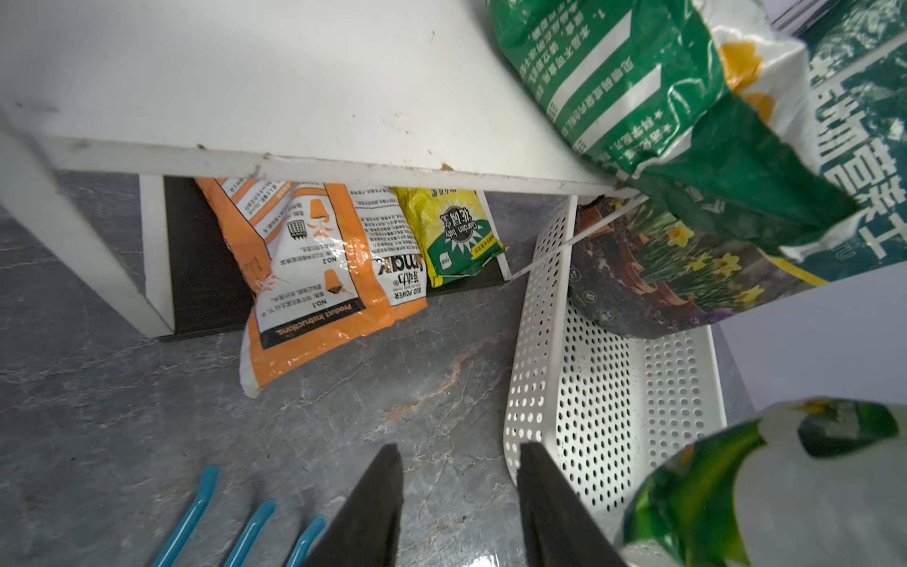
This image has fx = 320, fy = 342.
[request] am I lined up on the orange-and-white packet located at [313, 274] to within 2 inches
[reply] no
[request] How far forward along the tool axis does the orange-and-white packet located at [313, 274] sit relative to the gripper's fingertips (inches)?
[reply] 4.2 inches or so.
